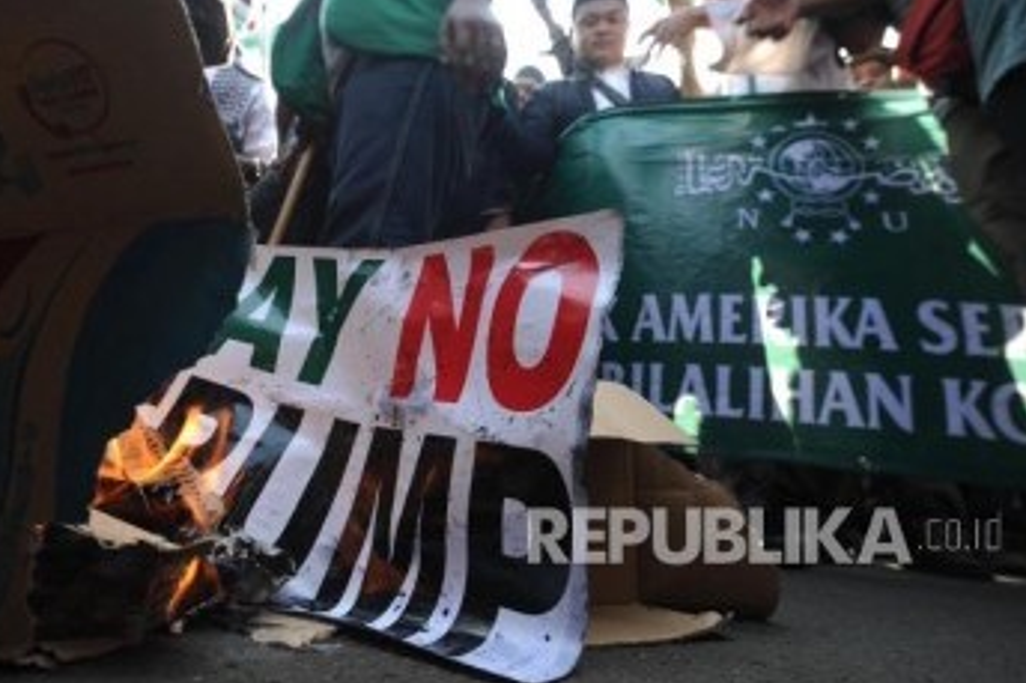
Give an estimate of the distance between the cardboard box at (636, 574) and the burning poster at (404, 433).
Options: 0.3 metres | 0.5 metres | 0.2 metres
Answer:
0.3 metres
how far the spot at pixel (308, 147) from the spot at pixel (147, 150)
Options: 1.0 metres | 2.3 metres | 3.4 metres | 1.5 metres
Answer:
1.0 metres
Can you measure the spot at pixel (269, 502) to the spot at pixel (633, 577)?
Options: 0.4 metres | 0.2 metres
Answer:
0.4 metres
